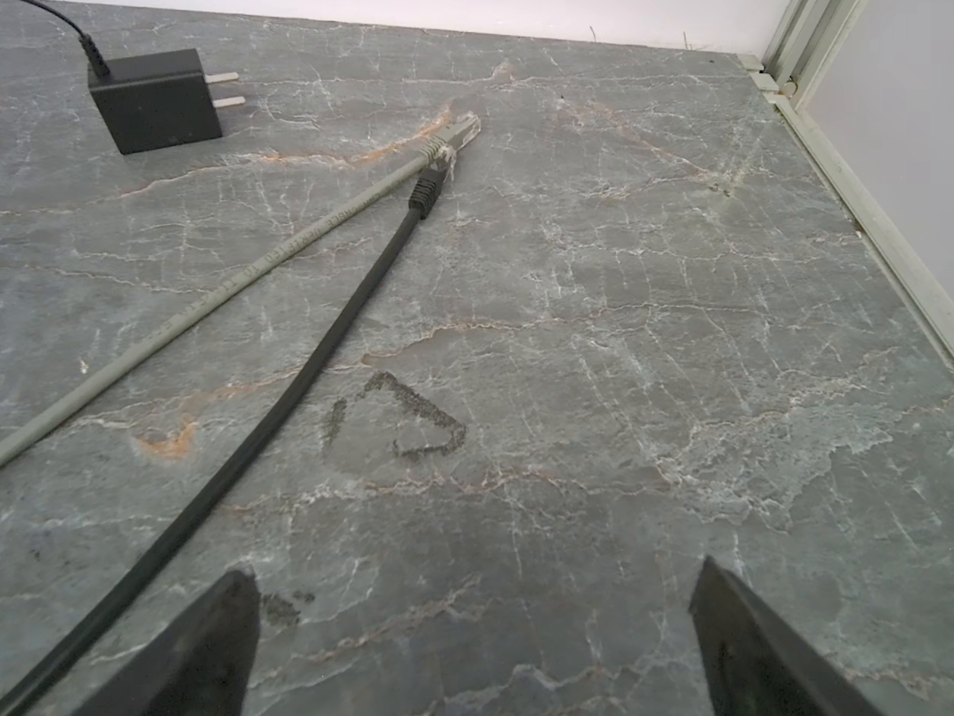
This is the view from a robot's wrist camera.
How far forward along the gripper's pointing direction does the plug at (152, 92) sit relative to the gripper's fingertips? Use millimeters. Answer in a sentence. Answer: The axial distance from the jaws to the plug at (152, 92) is 200 mm.
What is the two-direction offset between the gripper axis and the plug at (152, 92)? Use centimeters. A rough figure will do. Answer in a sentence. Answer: To line the gripper up with the plug at (152, 92) in its own frame, it should move 15 cm to the left and 6 cm up.
